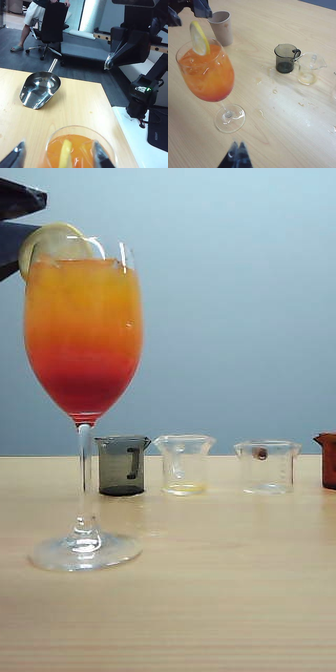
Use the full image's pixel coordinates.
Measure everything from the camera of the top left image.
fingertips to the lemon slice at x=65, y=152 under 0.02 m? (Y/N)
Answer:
N
